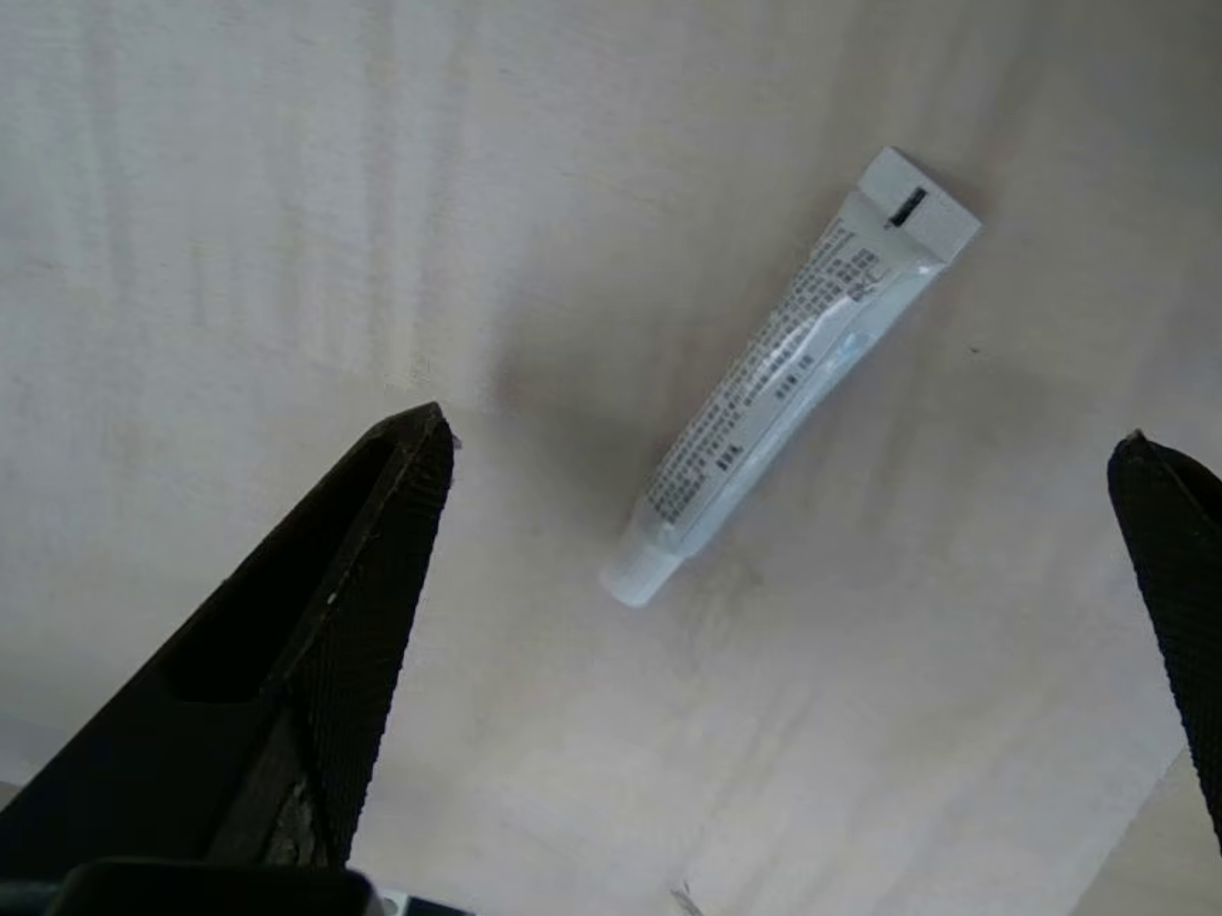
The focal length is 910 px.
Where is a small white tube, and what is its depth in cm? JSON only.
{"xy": [900, 231], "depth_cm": 12.1}
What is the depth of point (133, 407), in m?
0.146
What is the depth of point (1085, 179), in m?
0.122
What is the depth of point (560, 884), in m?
0.185
